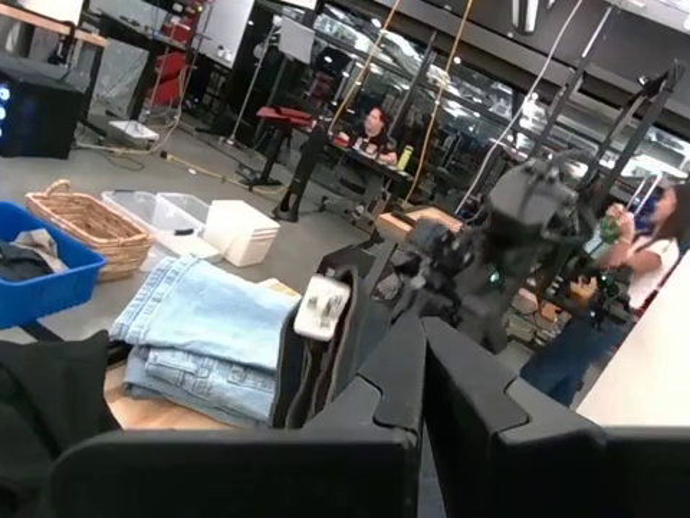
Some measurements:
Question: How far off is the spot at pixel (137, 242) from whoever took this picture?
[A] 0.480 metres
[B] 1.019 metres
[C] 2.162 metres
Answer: C

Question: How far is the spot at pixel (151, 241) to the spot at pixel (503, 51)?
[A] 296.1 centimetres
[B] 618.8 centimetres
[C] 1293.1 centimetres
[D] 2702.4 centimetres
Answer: A

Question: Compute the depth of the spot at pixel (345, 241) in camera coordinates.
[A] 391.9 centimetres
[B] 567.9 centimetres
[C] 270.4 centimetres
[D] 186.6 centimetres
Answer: A

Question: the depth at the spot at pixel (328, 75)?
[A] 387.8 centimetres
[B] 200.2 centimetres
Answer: A

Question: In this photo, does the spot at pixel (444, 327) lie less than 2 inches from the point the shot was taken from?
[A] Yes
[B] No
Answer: B

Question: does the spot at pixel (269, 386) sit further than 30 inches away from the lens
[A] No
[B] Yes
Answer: A

